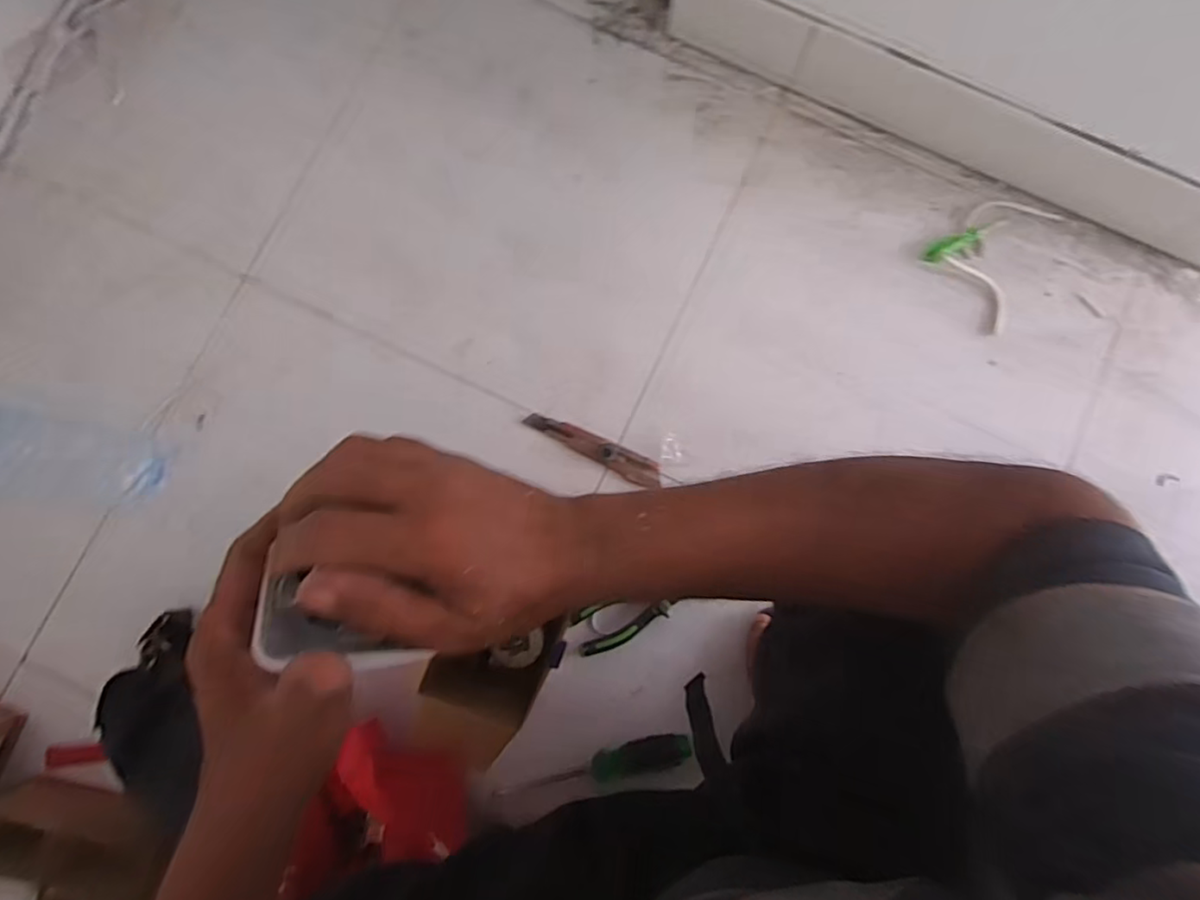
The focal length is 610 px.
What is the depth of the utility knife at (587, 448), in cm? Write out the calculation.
Opposite edges: (524, 417), (661, 484)
Actual size across the view ≈ 17.9 cm
Size in the image = √((661 − 524)² + (484 − 417)²) = 153 px
Distance from the camera = focal length × actual size / size in the image = 610 × 17.9 / 153 = 71.4 cm
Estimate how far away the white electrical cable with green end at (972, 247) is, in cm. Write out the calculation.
Opposite edges: (1057, 213), (987, 334)
Actual size across the view ≈ 16.8 cm
Size in the image = √((1057 − 987)² + (334 − 213)²) = 140 px
Distance from the camera = focal length × actual size / size in the image = 610 × 16.8 / 140 = 73.2 cm
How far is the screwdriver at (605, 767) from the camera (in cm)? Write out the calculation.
Opposite edges: (494, 793), (692, 752)
Actual size across the view ≈ 21.5 cm
Size in the image = √((692 − 494)² + (793 − 752)²) = 202 px
Distance from the camera = focal length × actual size / size in the image = 610 × 21.5 / 202 = 64.9 cm
